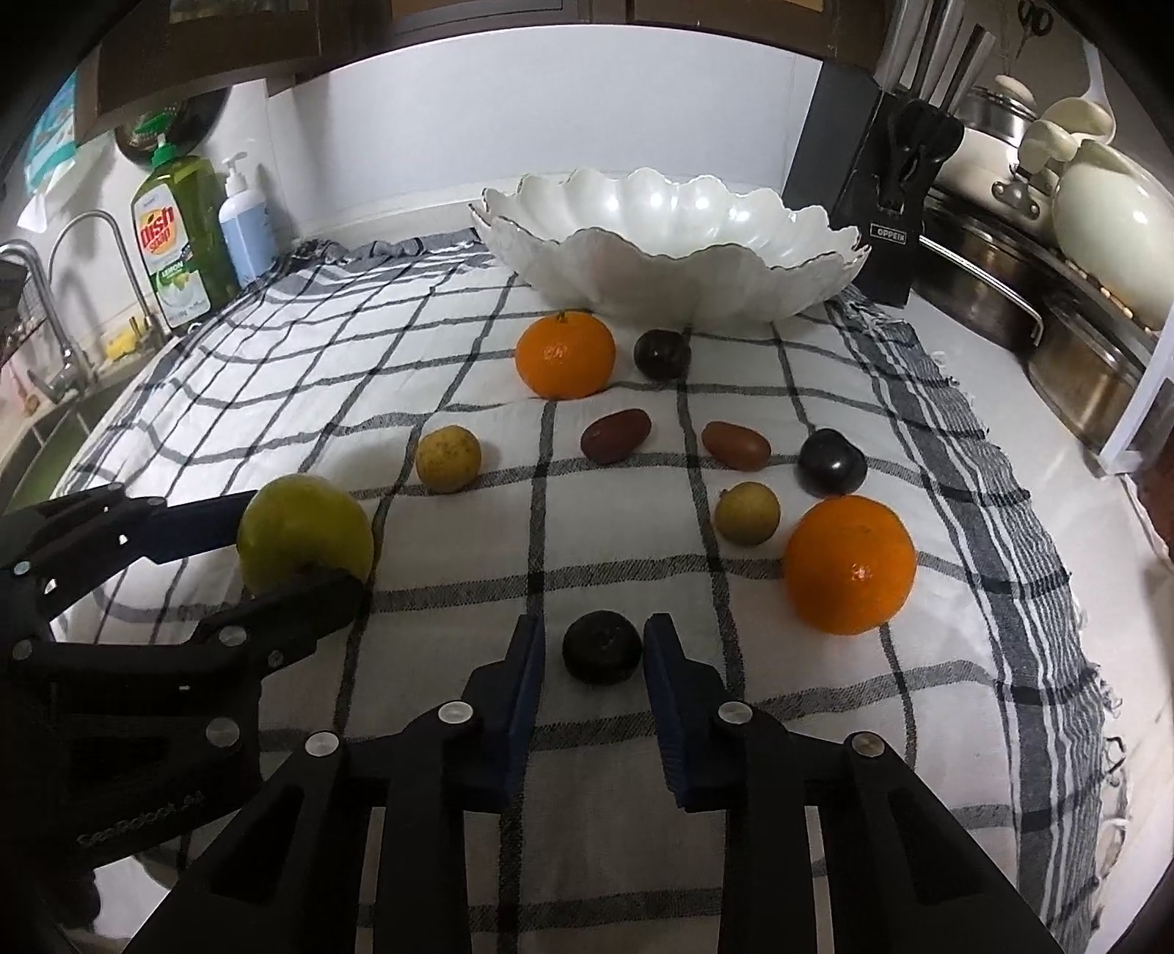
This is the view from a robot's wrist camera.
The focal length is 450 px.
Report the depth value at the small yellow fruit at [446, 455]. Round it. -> About 16 cm.
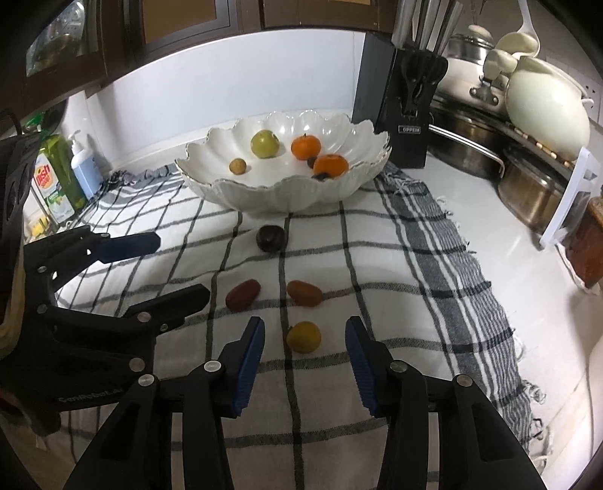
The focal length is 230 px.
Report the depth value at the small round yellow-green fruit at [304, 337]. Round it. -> About 15 cm.
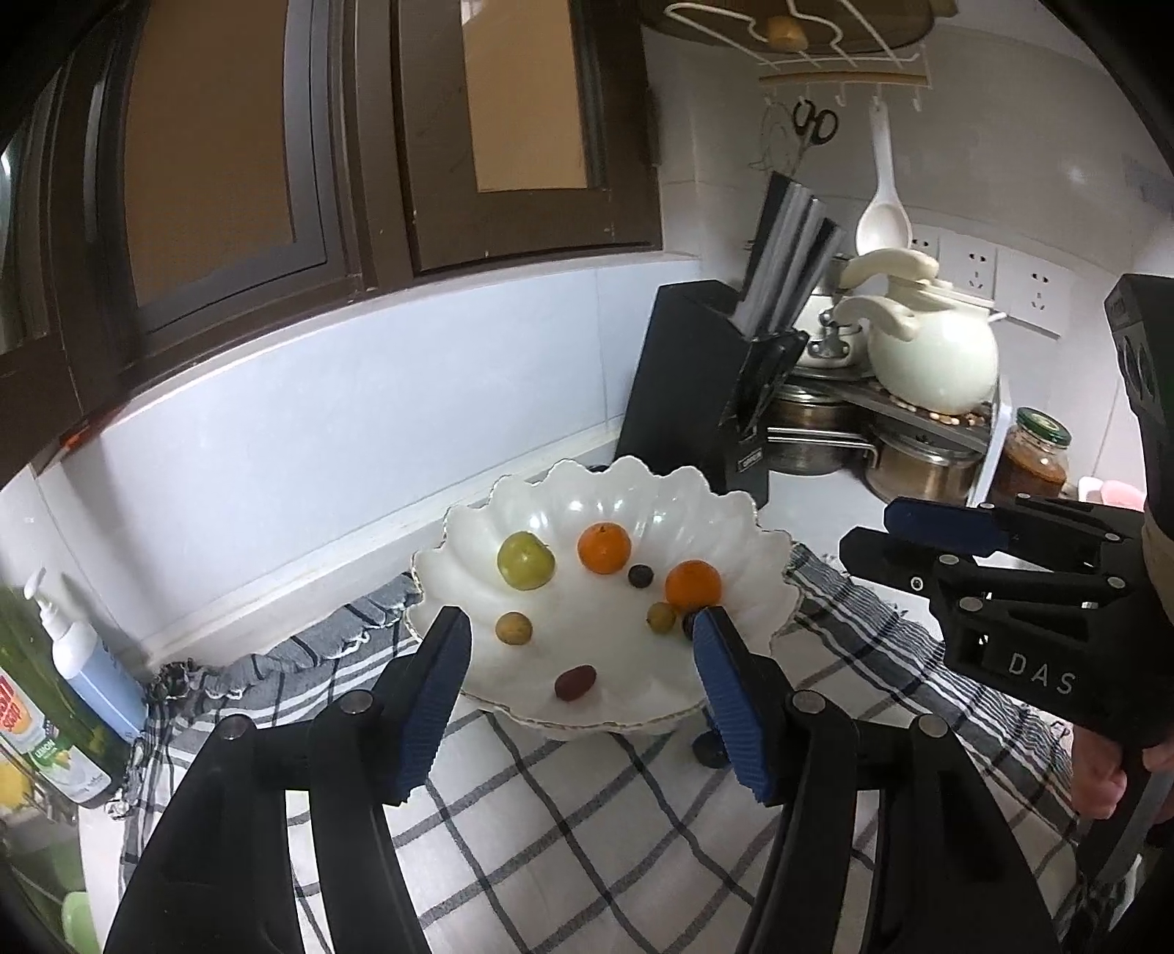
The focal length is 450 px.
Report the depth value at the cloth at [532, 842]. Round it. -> About 21 cm.
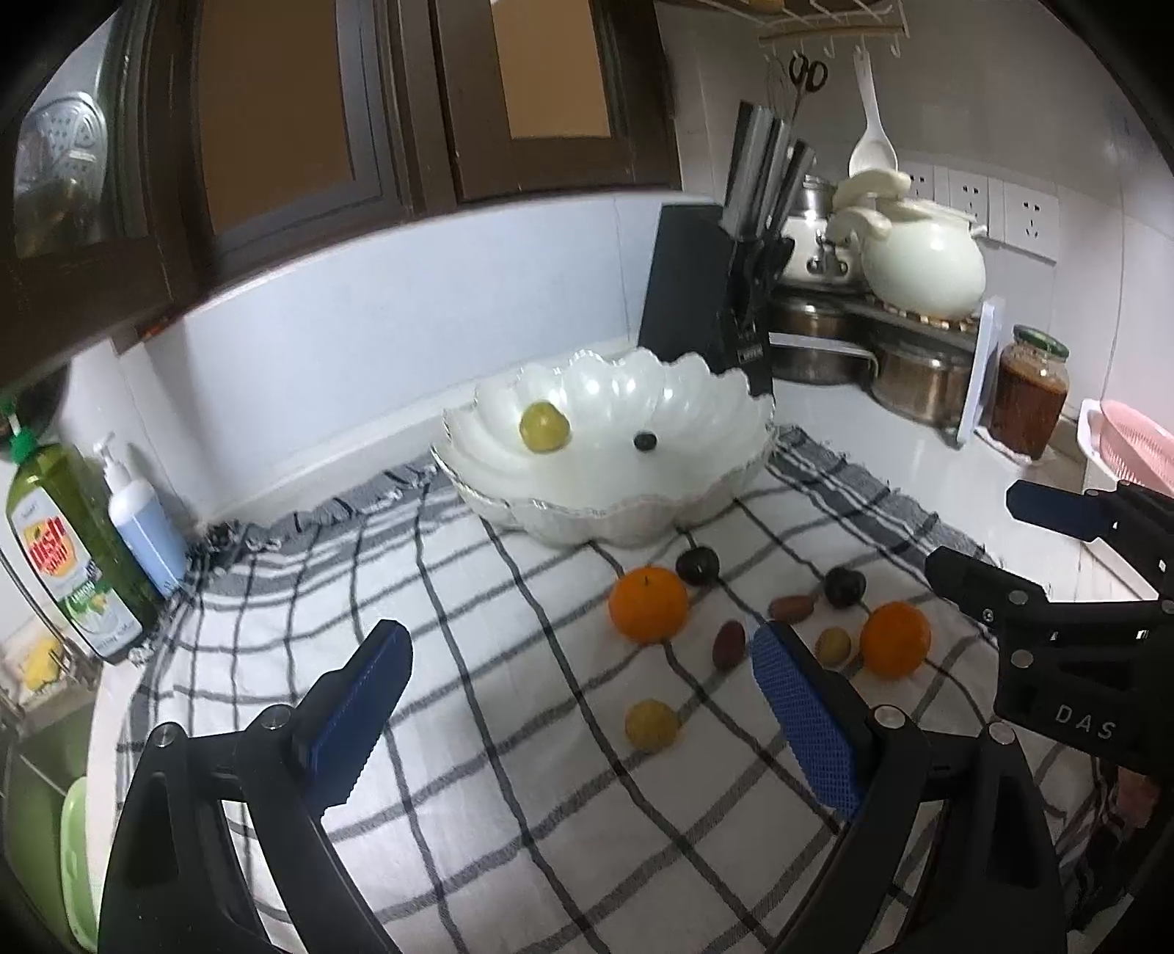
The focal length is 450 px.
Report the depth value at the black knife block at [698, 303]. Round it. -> About 42 cm.
